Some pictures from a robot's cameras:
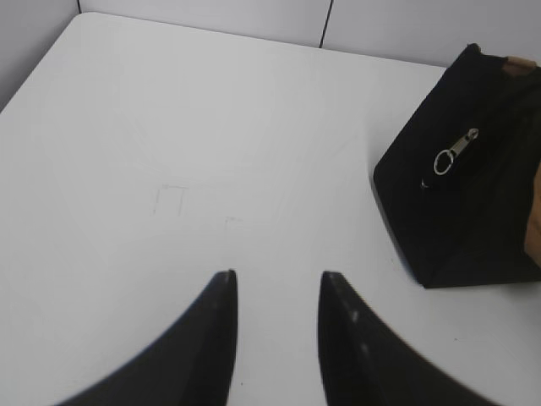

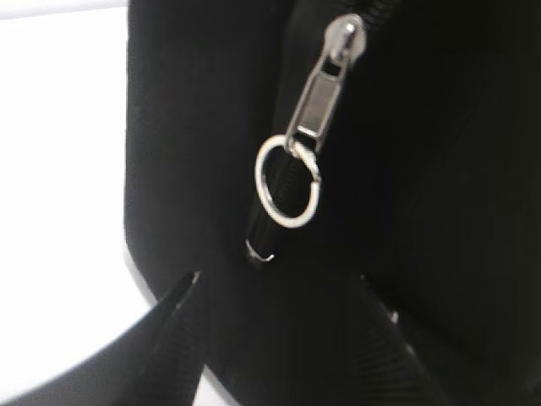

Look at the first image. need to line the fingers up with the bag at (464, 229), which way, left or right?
right

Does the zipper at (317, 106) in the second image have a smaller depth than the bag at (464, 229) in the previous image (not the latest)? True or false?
true

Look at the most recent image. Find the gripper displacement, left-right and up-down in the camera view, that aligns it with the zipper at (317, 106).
9 mm to the right, 57 mm up

